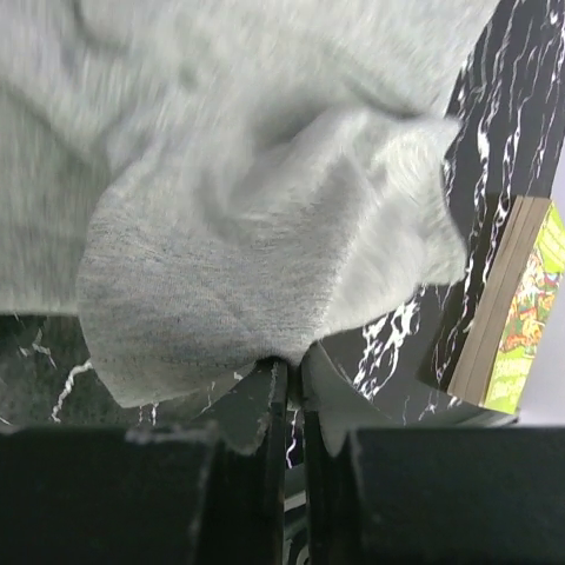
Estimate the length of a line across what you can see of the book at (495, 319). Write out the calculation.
Actual span ~ 19.6 cm
Endpoints: (468, 400), (537, 198)
Span in the image = sqrt((537 - 468)**2 + (400 - 198)**2) = 213 px
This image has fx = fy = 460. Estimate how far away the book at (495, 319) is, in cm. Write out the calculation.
Distance from the camera = focal length * actual span / span in the image = 460 * 19.6 / 213 = 42.3 cm
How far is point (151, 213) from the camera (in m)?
0.164
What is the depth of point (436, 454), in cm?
3.3
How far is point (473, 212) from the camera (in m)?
0.379
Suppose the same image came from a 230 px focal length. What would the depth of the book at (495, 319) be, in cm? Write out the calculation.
Distance from the camera = focal length * actual span / span in the image = 230 * 19.6 / 213 = 21.2 cm
